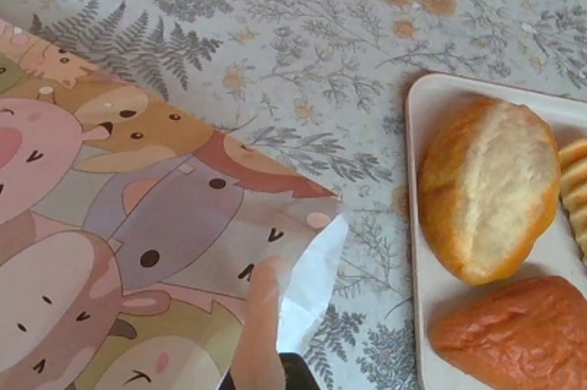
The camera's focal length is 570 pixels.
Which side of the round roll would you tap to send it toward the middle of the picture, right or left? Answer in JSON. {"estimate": "right"}
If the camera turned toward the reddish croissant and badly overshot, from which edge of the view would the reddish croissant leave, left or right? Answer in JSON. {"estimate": "left"}
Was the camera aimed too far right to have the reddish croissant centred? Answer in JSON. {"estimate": "no"}
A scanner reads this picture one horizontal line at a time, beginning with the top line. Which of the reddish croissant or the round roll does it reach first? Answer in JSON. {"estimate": "the round roll"}
